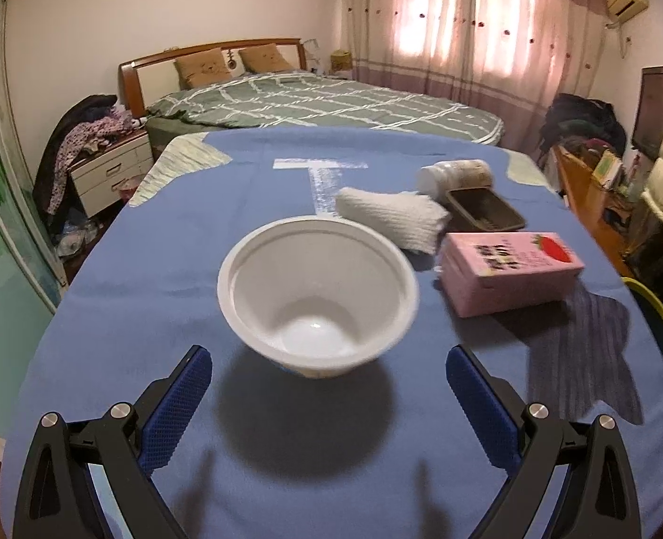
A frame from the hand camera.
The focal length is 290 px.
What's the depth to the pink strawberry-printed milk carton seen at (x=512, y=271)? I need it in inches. 6.6 in
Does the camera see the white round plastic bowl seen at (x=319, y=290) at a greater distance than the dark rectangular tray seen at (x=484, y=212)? no
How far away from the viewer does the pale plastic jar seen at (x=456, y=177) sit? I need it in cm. 26.9 cm
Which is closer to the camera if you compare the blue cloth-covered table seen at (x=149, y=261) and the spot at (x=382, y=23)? the blue cloth-covered table seen at (x=149, y=261)
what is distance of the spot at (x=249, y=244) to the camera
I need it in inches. 6.1 in
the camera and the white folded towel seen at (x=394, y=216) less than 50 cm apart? yes
